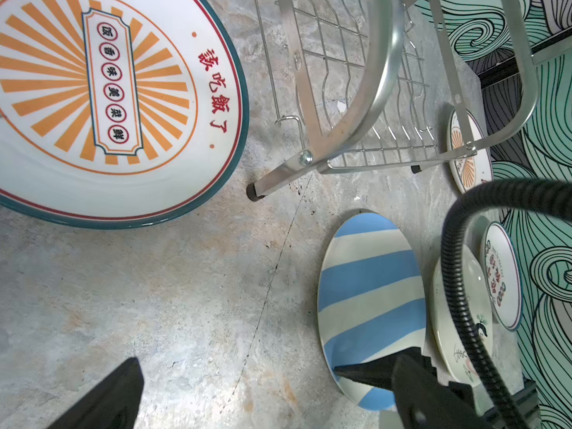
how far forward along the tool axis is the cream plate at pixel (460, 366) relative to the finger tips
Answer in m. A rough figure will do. 0.19 m.
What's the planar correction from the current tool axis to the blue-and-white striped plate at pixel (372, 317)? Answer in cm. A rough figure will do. 12 cm to the right, 15 cm down.
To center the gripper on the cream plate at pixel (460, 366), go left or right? Right.
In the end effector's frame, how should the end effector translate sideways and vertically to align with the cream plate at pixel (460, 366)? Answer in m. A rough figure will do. 0.29 m to the right, 0.27 m down.
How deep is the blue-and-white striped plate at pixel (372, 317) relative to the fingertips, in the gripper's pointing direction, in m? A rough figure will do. 0.16 m.
